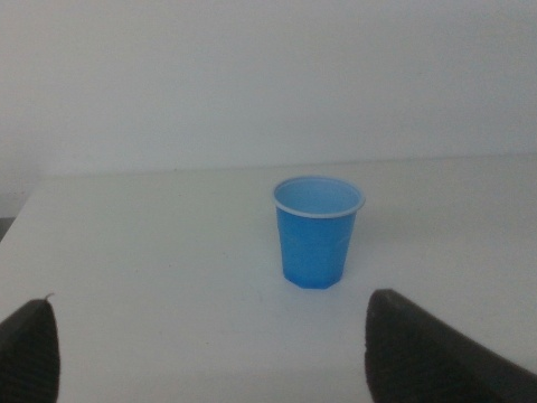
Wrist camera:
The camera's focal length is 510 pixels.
**gripper pushed 10cm where it points... still short of the cup?**
Yes

**How big is the sideways gap from the hand to the cup, and which way (centimetres)? Leave out the unit. Count right as positive.**
+10.0

